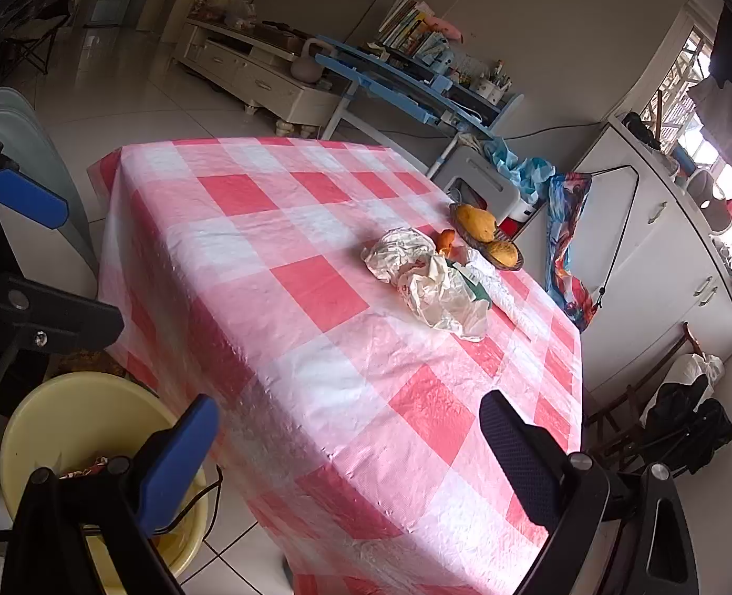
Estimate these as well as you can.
Operator: Estimate how far from the lens the spot at (122, 96) is. No need to be exact.
Robot: 1.10 m
Operator: Depth check: is the spot at (383, 310) in front of the spot at (428, 163) from the camera's point of view? Yes or no?
Robot: yes
Operator: Compare the spot at (258, 123) with the spot at (614, 327): which one is closer to the camera?
Robot: the spot at (614, 327)
Operator: What margin of depth does the spot at (477, 204) have over the spot at (107, 393)? No need to be exact.
Robot: 1.00 m
Operator: Distance between the spot at (107, 393) and the spot at (614, 327) please
No need to be exact.
Robot: 1.57 m
Operator: Next, the distance between the spot at (477, 204) and the spot at (258, 123). No need to be exact.
Robot: 1.20 m
Operator: So how far is the spot at (383, 310) from the spot at (122, 96)? No need to be exact.
Robot: 1.91 m
